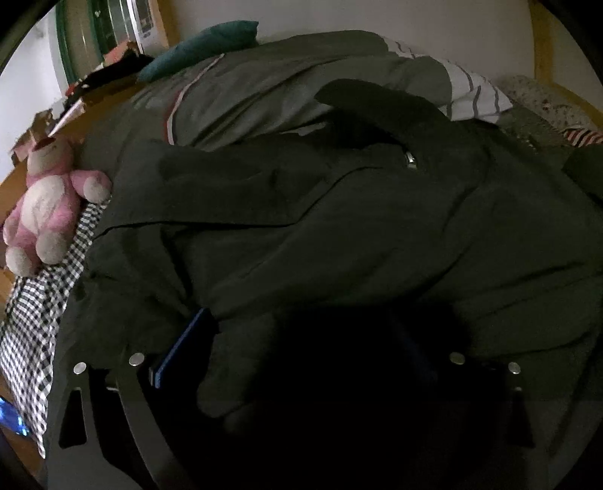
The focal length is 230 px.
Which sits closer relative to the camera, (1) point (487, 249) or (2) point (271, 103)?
(1) point (487, 249)

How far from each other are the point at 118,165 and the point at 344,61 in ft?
1.449

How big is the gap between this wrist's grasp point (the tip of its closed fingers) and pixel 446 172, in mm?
150

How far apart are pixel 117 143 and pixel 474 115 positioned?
686 millimetres

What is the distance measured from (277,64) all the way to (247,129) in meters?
0.148

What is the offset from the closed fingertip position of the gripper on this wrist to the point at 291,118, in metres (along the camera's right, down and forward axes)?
(-0.012, -0.218, 0.153)

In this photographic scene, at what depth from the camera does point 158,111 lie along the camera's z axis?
1.040 ft

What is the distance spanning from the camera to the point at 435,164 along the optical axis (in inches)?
5.96

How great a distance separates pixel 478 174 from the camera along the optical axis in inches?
5.47

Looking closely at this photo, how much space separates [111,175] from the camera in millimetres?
323

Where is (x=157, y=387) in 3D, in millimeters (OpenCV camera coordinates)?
(-48, 46, 57)

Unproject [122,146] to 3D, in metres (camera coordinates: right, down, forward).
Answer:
(-0.347, -0.203, 0.317)

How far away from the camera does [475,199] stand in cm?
13.3

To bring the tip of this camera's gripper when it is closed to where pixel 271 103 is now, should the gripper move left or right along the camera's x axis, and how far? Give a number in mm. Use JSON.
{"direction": "left", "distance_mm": 42}

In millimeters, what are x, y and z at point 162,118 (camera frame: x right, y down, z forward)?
(-246, -234, 308)

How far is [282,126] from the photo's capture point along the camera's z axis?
0.946ft

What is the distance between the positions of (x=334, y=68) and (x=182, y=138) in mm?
257

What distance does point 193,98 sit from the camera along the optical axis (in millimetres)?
305

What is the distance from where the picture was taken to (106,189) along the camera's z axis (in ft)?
0.995

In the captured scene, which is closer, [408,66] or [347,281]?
[347,281]

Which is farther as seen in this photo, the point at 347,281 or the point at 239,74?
the point at 239,74

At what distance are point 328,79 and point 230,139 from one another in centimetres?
16.8

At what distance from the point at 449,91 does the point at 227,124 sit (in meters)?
0.367

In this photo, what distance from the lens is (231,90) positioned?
0.289m
